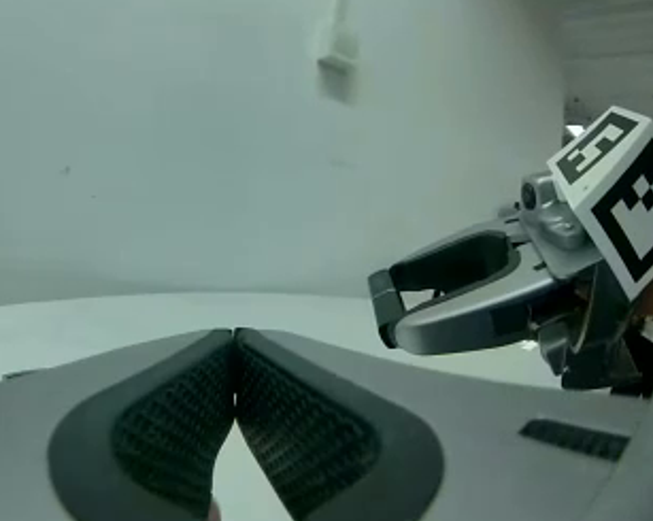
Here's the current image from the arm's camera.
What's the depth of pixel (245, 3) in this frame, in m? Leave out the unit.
0.509
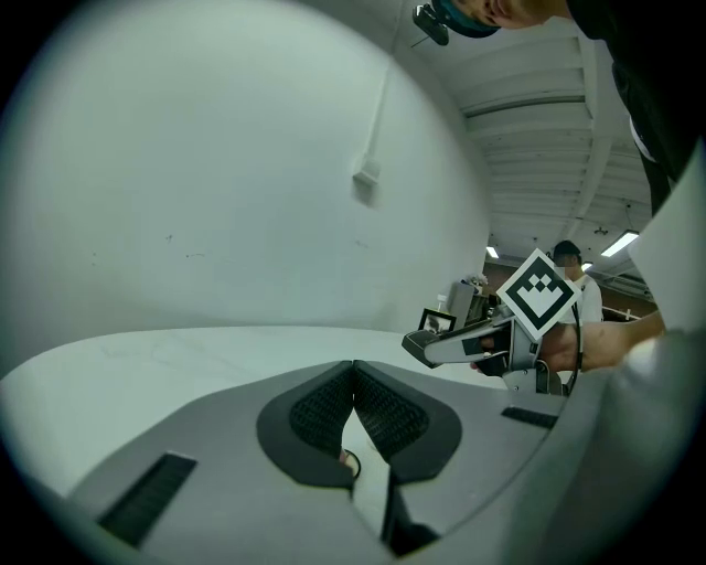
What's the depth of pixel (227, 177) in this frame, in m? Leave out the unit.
0.337
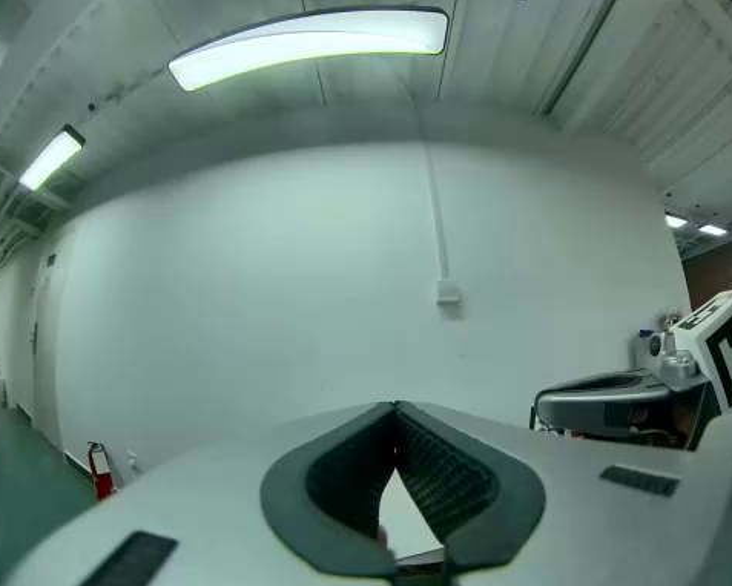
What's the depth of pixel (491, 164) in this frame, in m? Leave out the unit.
1.064
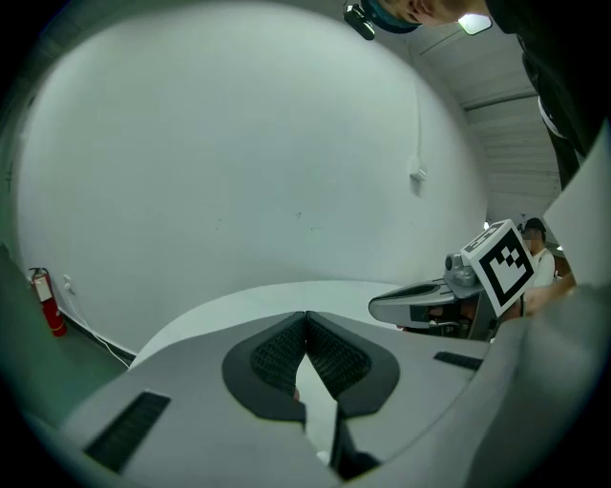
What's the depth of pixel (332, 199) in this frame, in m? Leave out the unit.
0.497
